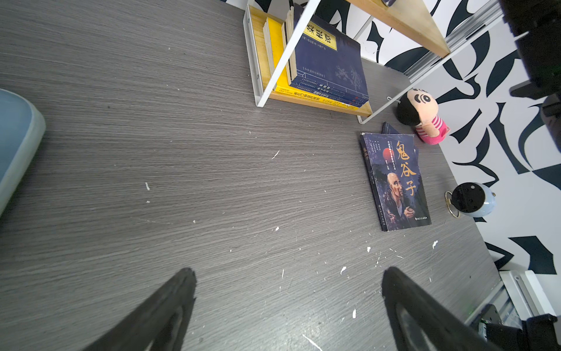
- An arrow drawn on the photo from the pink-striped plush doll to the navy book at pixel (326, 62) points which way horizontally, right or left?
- left
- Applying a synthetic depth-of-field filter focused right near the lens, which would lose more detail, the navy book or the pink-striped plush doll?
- the pink-striped plush doll
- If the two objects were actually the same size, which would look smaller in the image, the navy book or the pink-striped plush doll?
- the pink-striped plush doll
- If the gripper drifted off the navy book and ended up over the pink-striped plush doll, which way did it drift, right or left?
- right
